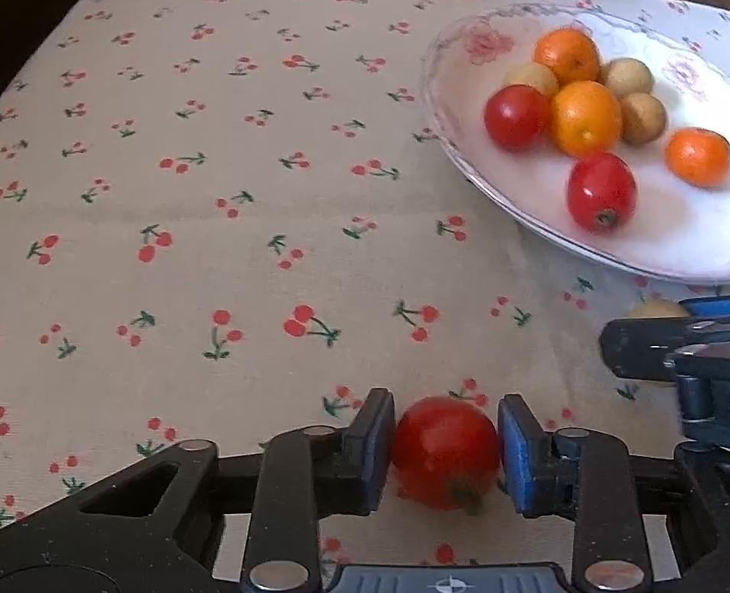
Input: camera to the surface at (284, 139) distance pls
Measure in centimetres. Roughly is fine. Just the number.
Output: 24
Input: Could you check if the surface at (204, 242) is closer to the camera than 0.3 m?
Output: Yes.
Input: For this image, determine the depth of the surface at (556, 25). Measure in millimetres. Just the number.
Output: 266
